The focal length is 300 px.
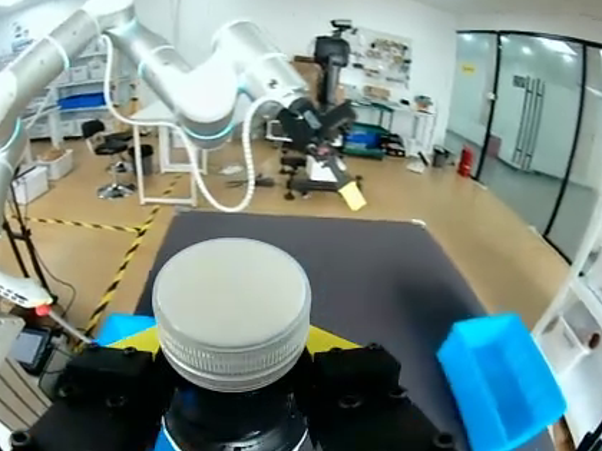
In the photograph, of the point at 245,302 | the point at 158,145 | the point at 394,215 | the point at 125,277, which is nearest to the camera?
the point at 245,302

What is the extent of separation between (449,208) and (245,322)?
10.869 ft

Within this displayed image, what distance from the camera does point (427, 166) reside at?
4.078 metres

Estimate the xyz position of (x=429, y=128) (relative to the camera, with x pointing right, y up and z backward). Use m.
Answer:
(2.121, 1.521, -4.418)

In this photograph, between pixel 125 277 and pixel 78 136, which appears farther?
pixel 78 136

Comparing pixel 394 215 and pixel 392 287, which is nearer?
pixel 392 287

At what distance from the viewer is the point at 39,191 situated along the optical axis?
198.0cm

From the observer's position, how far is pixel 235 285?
0.079 m

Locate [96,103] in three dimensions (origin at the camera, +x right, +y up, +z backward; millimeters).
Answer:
(-2691, 1670, -3170)

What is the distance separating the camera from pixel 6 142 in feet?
1.134

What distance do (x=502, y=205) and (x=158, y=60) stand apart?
13.392ft

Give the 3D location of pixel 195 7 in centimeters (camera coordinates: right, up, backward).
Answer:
(-131.5, 303.3, -321.3)

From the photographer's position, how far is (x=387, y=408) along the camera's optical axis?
0.223ft

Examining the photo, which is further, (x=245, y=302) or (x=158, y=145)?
(x=158, y=145)

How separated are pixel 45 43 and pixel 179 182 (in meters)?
2.329

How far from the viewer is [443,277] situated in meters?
0.644

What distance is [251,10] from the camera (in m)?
3.380

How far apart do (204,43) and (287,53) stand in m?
1.177

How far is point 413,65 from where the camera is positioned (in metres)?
4.043

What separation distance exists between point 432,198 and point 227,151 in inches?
96.19

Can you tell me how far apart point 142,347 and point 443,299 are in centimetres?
61.3

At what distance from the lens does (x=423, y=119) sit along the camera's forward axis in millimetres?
4386

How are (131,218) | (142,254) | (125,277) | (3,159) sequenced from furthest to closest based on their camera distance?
1. (131,218)
2. (142,254)
3. (125,277)
4. (3,159)
